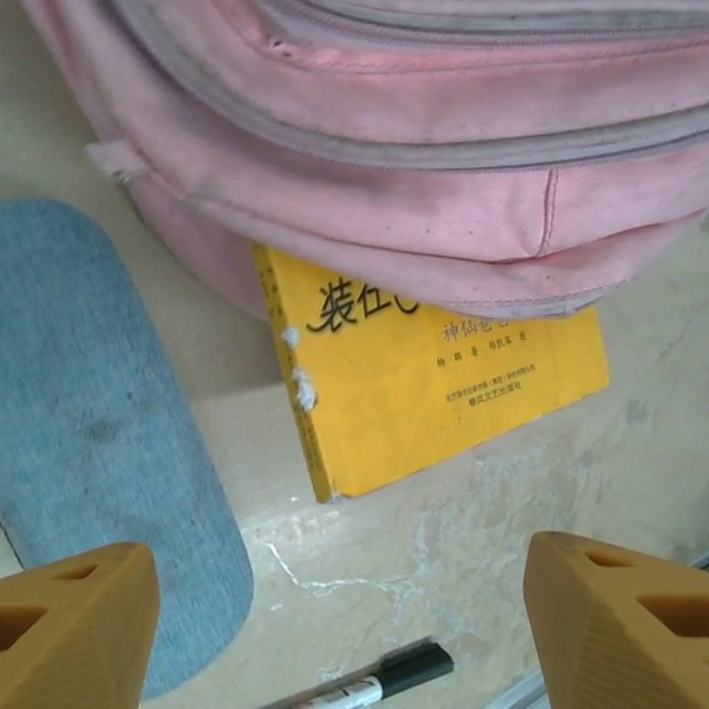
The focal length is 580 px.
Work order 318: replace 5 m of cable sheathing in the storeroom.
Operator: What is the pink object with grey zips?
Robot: A backpack
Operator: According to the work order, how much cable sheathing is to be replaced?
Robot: The work order calls for 5 m of cable sheathing to be replaced.
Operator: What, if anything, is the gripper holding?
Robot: The gripper isn't holding anything.
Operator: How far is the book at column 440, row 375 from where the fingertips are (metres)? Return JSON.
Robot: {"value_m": 0.111}
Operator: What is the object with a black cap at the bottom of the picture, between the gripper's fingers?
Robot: It is a marker pen.
